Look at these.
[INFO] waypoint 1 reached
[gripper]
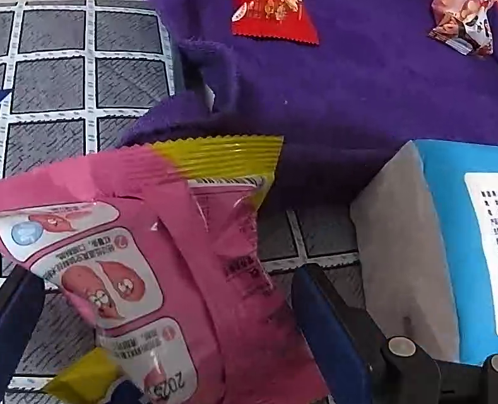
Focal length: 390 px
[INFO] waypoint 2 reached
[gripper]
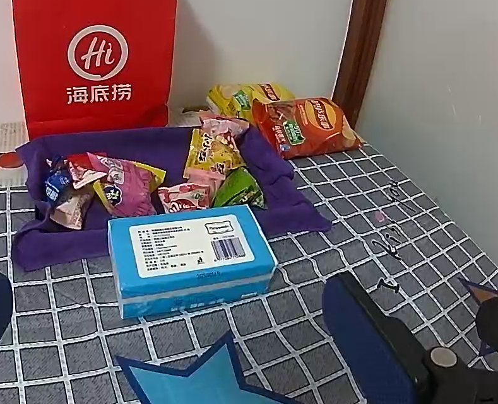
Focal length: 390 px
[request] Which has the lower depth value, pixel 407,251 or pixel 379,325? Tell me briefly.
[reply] Depth-wise, of pixel 407,251 and pixel 379,325, the nearer is pixel 379,325.
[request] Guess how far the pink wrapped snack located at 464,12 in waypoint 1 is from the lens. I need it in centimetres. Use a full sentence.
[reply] The depth at the pink wrapped snack located at 464,12 in waypoint 1 is 27.2 cm.
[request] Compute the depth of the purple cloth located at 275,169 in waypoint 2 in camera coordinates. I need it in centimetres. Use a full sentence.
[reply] Looking through the camera, the purple cloth located at 275,169 in waypoint 2 is about 54.6 cm away.
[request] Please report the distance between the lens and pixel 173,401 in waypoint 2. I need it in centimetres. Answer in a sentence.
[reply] The distance from the camera to pixel 173,401 in waypoint 2 comes out to 30.2 cm.
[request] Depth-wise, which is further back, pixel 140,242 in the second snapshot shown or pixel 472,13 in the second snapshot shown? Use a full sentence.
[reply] As for pixel 140,242 in the second snapshot shown and pixel 472,13 in the second snapshot shown, the farther away is pixel 472,13 in the second snapshot shown.
